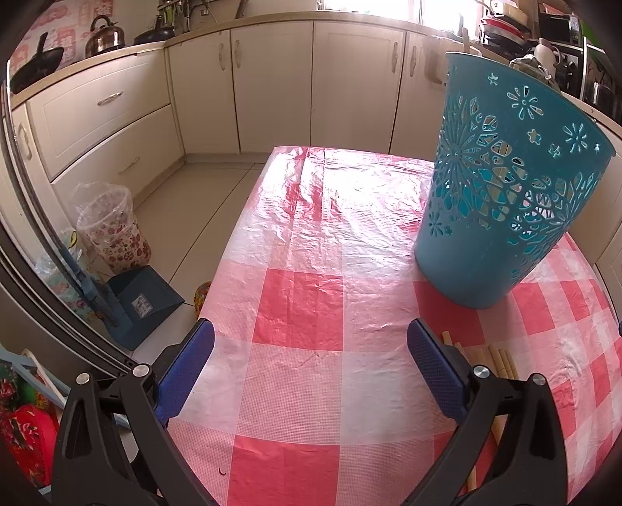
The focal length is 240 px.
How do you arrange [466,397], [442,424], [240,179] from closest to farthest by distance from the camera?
[466,397] < [442,424] < [240,179]

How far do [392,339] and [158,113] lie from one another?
4.312 ft

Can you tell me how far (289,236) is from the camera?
0.633ft

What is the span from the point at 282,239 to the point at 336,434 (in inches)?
5.67

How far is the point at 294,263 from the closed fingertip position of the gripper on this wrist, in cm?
5.4

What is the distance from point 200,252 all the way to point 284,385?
0.76 metres

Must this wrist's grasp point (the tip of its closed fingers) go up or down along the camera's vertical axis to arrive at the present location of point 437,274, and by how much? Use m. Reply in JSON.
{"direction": "up", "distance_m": 0.019}

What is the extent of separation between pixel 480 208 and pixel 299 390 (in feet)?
0.46

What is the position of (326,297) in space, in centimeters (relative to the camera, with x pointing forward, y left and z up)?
(15.8, -1.2, -2.9)

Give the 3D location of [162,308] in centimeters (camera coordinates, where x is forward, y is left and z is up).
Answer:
(57.4, 41.5, -15.7)

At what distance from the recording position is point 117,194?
1.932ft

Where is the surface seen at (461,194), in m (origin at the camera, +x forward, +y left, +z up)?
(0.115, -0.088, 0.034)

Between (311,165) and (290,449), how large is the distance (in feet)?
0.91

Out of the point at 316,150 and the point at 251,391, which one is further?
the point at 316,150

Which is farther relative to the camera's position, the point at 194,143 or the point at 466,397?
the point at 194,143

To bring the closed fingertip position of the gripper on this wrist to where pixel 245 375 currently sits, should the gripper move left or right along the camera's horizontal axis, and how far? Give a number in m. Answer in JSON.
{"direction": "left", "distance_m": 0.035}

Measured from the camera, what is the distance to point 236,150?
3.733ft

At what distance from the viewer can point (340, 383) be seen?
0.12 metres

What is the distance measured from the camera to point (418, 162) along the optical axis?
31.2 cm

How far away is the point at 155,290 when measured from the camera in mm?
631

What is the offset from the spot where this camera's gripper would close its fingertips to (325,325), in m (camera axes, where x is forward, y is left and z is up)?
(0.013, -0.011, -0.010)

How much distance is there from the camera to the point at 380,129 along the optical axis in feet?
3.04

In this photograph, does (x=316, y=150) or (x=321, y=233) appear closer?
(x=321, y=233)

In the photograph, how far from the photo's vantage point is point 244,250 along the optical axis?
0.582ft

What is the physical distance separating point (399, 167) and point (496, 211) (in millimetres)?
218

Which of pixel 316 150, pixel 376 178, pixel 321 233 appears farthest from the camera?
pixel 316 150

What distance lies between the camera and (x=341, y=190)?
245mm
